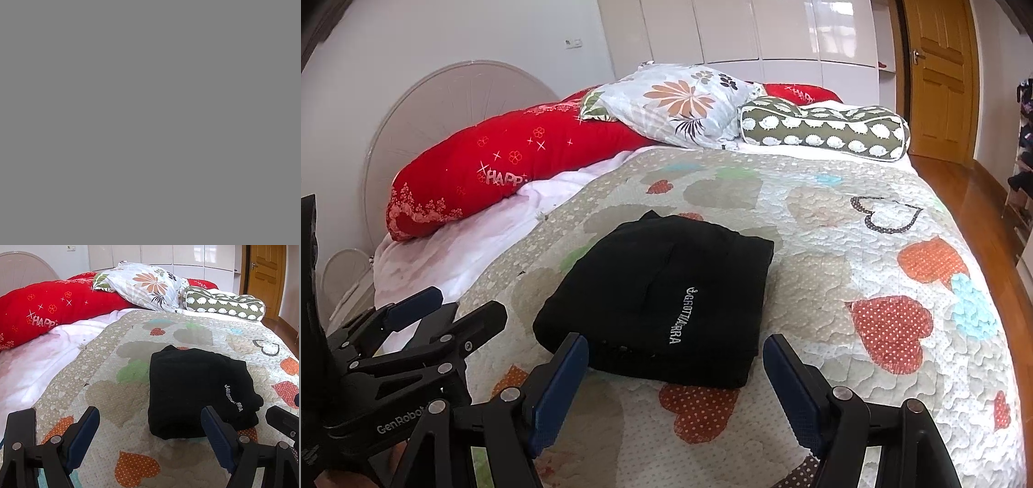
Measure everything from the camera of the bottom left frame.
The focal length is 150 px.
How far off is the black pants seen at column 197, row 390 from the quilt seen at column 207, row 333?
29.2 cm.
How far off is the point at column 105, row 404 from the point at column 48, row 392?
15.0 cm.
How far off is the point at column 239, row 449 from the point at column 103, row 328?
53.6 cm.
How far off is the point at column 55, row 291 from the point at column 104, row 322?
27.1 cm.
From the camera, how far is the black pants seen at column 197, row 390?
22.7 cm.
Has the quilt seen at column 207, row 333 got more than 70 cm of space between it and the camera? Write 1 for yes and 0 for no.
0
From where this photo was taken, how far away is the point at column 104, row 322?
59.0 cm.
